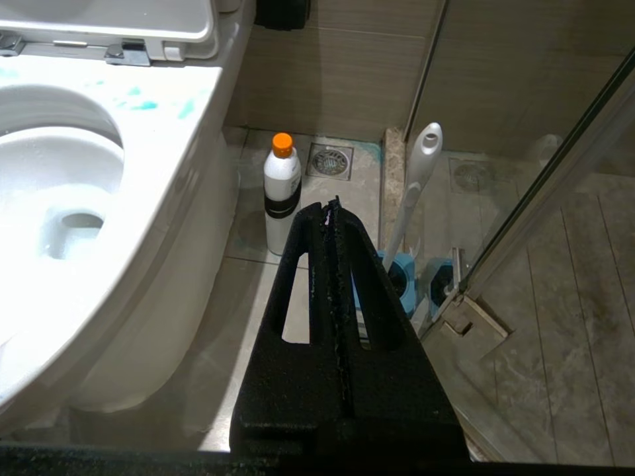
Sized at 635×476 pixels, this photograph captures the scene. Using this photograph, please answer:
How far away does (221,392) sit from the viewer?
692 mm

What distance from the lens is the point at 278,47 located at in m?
0.87

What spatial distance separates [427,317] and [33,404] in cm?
45.3

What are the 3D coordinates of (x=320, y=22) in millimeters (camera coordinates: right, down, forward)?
(6, -414, 816)

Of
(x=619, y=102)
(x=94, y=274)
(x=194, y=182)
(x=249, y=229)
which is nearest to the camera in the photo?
(x=619, y=102)

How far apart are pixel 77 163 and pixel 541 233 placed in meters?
0.55

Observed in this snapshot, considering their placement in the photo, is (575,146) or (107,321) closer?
(575,146)

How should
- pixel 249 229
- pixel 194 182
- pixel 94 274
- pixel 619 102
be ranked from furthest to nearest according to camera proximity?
pixel 249 229, pixel 194 182, pixel 94 274, pixel 619 102

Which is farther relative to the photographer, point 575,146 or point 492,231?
point 492,231

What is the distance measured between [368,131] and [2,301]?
81.0 cm

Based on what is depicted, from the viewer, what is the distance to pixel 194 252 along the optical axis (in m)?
0.70

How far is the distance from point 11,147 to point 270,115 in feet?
1.99

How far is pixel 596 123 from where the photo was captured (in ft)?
0.84

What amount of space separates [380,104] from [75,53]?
2.096 feet

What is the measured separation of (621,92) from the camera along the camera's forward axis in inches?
9.45

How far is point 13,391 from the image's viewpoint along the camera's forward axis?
301mm

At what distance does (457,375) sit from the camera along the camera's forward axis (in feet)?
1.90

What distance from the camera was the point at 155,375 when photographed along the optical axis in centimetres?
65.6

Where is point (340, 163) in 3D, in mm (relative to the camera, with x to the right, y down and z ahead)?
(54, -176, 1013)

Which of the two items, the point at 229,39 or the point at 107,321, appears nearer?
the point at 107,321

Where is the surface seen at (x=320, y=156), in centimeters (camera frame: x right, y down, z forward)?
(0.7, -19.6, 102.4)

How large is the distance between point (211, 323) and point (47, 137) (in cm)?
40.0

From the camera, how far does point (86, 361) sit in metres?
0.37
